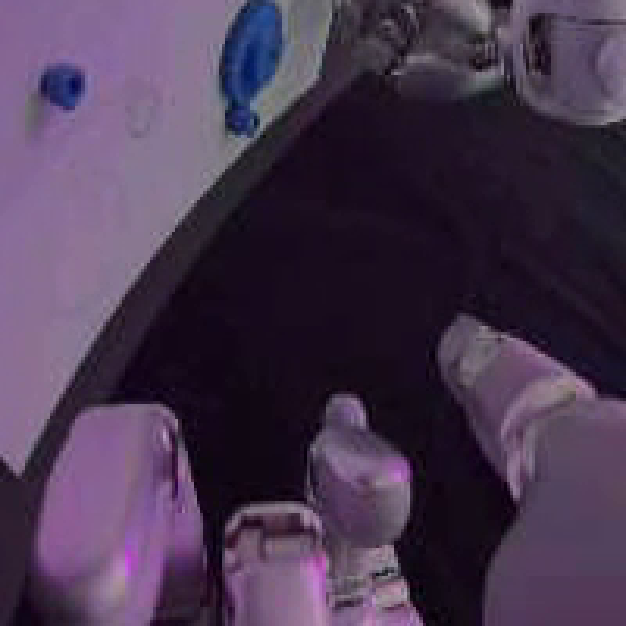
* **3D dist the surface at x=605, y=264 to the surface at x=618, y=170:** 62.2cm
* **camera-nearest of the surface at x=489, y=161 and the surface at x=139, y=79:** The surface at x=139, y=79
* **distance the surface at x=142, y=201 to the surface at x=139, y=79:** 6.5cm
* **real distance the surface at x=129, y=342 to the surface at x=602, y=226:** 133.5cm
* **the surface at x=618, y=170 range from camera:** 140.9cm
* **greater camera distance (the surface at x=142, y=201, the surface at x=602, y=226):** The surface at x=602, y=226
